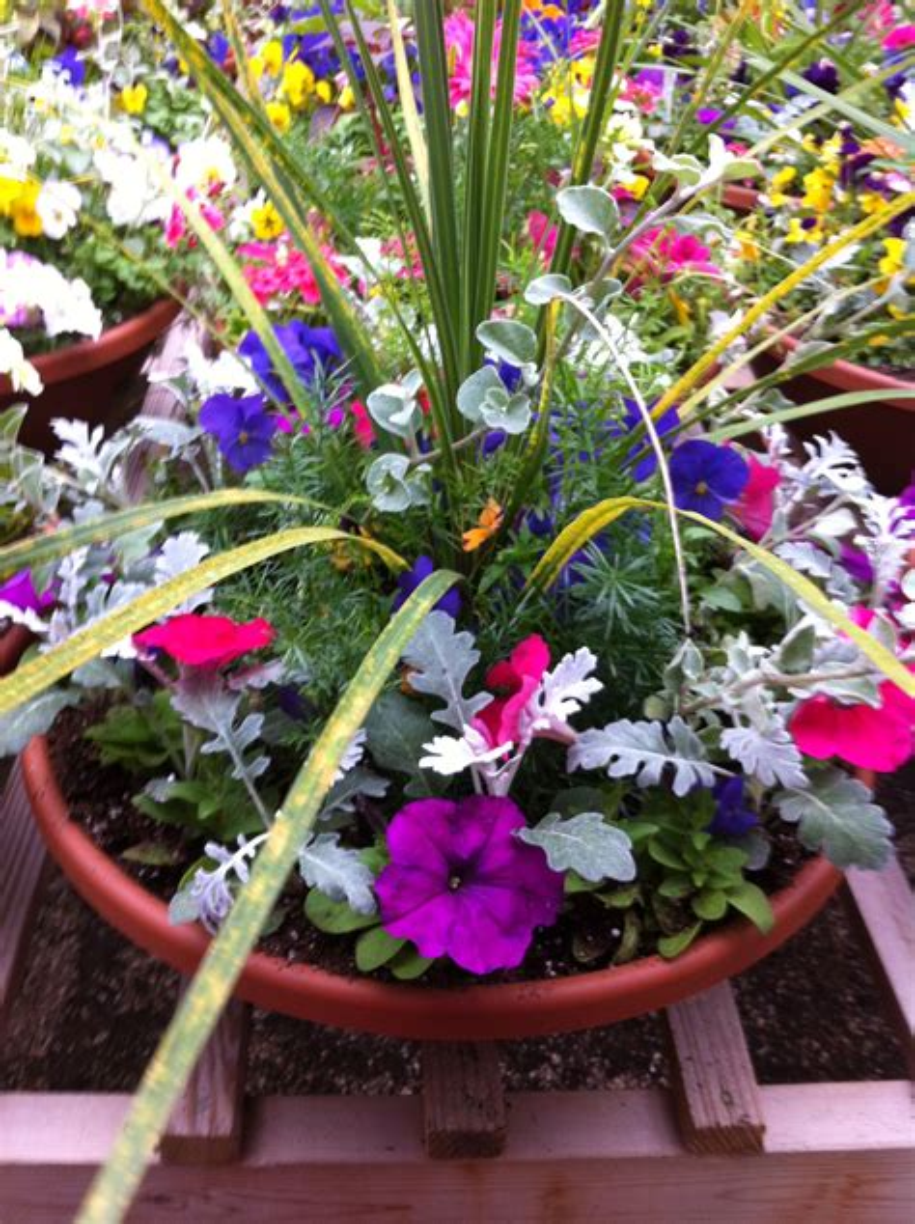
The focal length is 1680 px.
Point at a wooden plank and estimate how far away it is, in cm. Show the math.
Pixel: (213, 1097)
Endpoints: (192, 1163), (242, 1004)
Size in pixels = sqrt((242 - 192)^2 + (1163 - 1004)^2) = 167 px
Real size ≈ 7.9 cm
Distance from the camera = focal length * real size / size in pixels = 1680 * 7.9 / 167 = 79.5 cm
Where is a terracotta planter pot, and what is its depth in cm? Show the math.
Pixel: (412, 999)
Endpoints: (76, 889), (776, 946)
Size in pixels = sqrt((776 - 76)^2 + (946 - 889)^2) = 702 px
Real size ≈ 31.7 cm
Distance from the camera = focal length * real size / size in pixels = 1680 * 31.7 / 702 = 75.9 cm
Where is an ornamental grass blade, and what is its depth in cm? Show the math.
Pixel: (246, 918)
Endpoints: (89, 1219), (443, 570)
Size in pixels = sqrt((443 - 89)^2 + (1219 - 570)^2) = 739 px
Real size ≈ 23.9 cm
Distance from the camera = focal length * real size / size in pixels = 1680 * 23.9 / 739 = 54.3 cm
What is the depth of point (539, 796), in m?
0.835
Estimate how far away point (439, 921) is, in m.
0.729
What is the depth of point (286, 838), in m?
0.578
